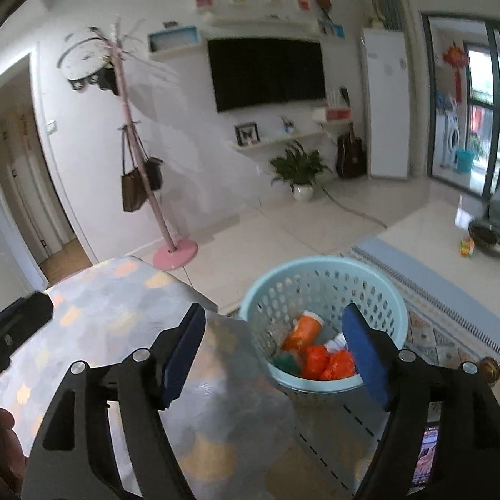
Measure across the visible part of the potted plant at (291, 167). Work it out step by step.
Real size ≈ 39.5 cm
Opposite edges: (273, 158), (315, 179)
Size in the image = √((315 − 273)² + (179 − 158)²) = 47 px
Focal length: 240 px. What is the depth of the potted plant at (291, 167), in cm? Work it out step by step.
Depth = focal length × real size / size in the image = 240 × 39.5 / 47 = 201.7 cm
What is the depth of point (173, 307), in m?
0.275
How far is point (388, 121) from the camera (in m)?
1.966
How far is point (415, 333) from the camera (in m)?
0.530
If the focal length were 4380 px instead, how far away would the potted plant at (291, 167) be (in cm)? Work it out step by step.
Depth = focal length × real size / size in the image = 4380 × 39.5 / 47 = 3681.1 cm
